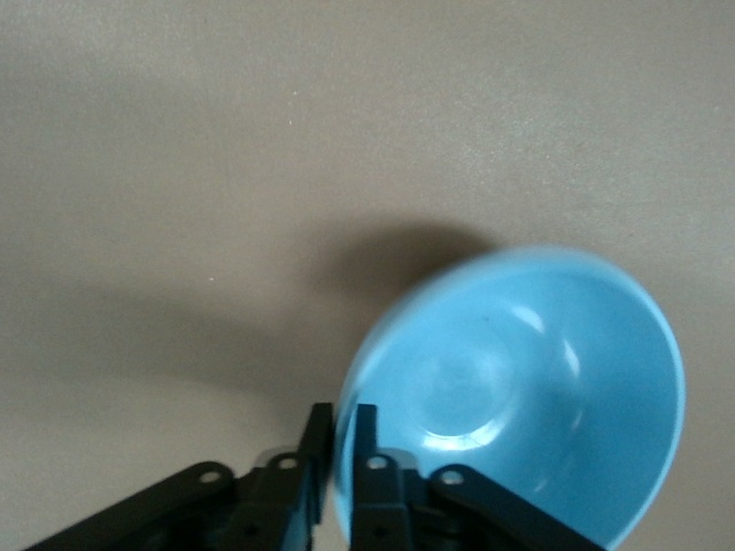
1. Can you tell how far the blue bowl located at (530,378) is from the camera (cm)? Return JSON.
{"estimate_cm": 19}
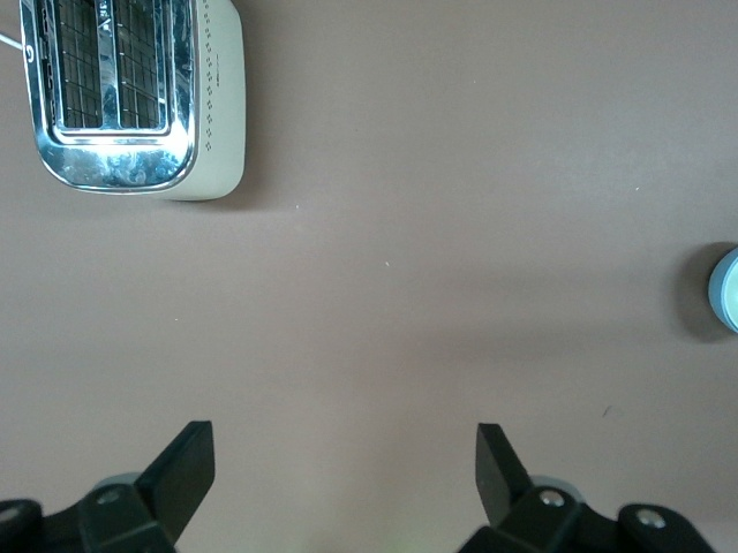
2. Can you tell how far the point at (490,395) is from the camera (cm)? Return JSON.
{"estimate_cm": 62}
